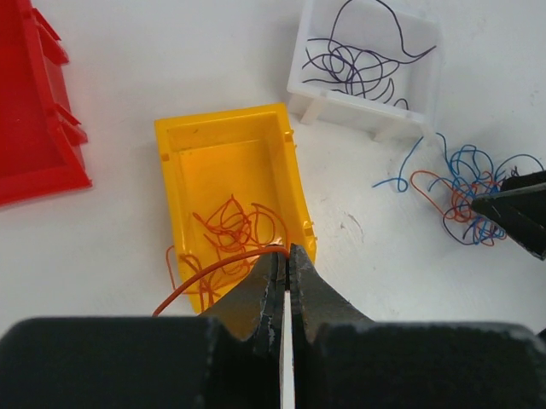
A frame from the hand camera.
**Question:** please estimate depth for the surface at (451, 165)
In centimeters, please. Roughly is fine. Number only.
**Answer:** 44

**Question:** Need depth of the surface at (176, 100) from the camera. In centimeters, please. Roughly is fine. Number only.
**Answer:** 41

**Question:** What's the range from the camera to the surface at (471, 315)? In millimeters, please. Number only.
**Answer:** 422

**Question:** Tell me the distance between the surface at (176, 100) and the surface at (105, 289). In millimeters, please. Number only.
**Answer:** 211

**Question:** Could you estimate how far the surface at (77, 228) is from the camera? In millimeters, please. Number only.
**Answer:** 384

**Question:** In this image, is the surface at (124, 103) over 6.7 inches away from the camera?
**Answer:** Yep

